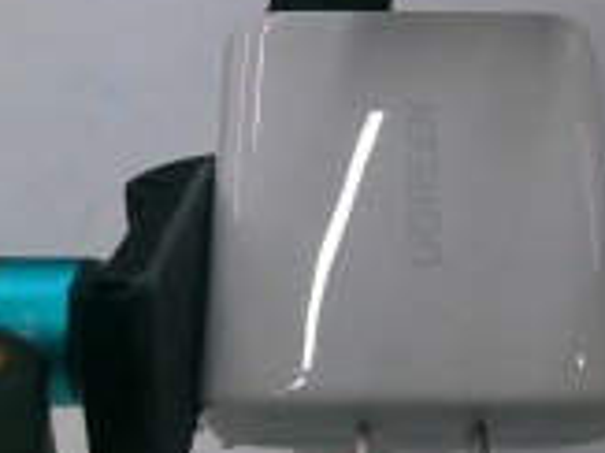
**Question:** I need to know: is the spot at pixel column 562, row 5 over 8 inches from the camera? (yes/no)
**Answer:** Yes

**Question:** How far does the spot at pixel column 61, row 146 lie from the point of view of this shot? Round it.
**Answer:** 14 inches

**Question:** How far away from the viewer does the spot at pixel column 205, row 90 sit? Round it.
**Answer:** 14 inches

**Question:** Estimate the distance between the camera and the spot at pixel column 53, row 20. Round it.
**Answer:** 17 inches

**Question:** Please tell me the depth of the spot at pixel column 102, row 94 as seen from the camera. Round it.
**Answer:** 15 inches

